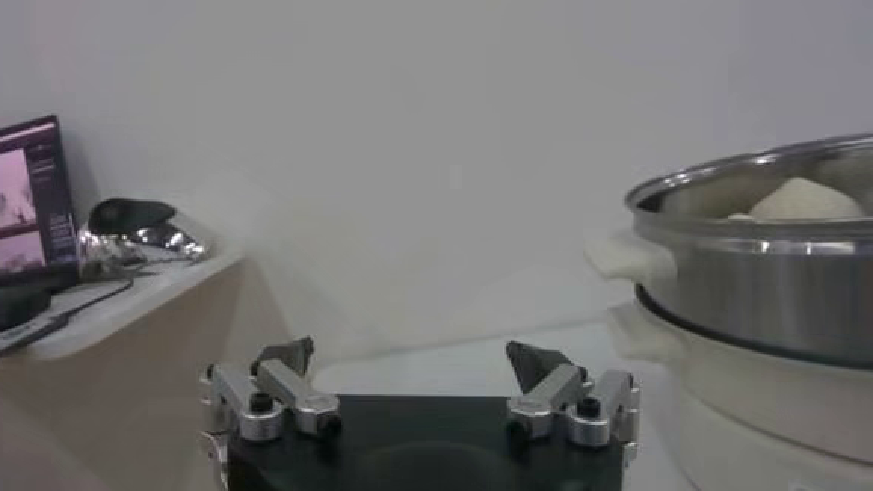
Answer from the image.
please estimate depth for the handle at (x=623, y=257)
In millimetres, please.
Depth: 325mm.
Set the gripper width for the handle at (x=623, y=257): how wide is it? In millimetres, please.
Looks like 60mm.
